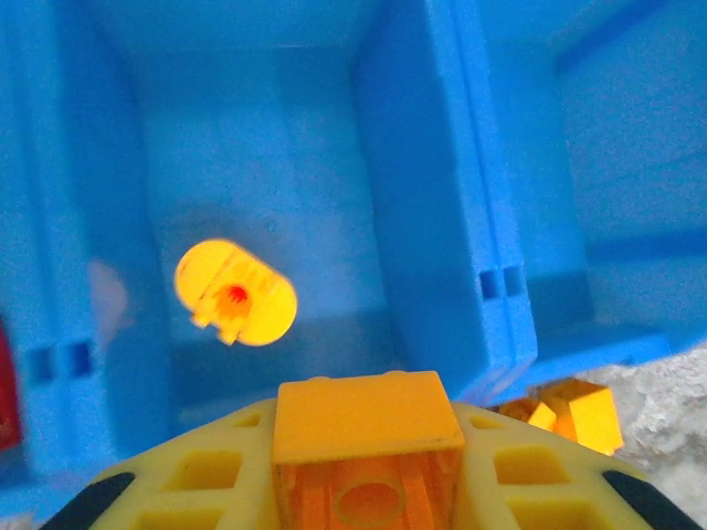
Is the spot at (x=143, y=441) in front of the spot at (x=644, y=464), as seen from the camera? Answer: yes
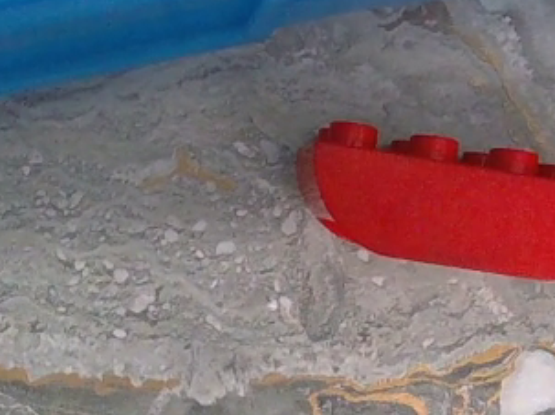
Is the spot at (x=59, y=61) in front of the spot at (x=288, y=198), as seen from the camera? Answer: yes
